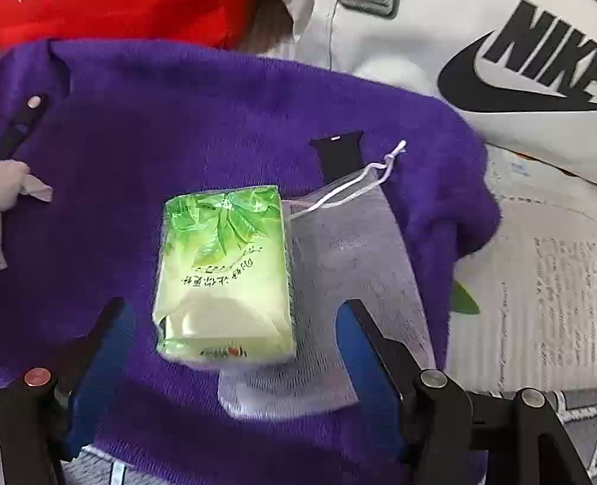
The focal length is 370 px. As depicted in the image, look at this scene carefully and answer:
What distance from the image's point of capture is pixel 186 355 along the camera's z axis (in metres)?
0.135

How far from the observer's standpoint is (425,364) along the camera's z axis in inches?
4.99

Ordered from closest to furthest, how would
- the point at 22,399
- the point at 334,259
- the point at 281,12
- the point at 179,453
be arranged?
the point at 22,399, the point at 179,453, the point at 334,259, the point at 281,12

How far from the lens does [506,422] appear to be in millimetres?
71

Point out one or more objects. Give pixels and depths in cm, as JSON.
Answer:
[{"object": "fuzzy purple towel", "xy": [181, 138], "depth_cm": 20.3}, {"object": "green tissue pack", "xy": [225, 275], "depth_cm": 14.5}]

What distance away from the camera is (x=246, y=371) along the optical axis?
0.489 ft

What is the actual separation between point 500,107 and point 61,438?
23.8 cm

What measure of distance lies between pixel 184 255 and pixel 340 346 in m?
0.077

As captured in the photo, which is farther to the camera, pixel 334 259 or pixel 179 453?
pixel 334 259

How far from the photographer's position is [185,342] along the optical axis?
0.442 ft

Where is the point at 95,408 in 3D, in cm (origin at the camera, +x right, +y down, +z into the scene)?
(-4.6, 4.2, 7.2)

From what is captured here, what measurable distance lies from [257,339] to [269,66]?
0.147 meters

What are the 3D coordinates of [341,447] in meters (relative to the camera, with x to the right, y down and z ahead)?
(0.021, 0.087, 0.139)

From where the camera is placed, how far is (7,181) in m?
0.163

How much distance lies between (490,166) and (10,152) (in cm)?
32.8

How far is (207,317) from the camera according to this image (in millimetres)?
138

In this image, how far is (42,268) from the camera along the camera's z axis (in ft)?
0.539
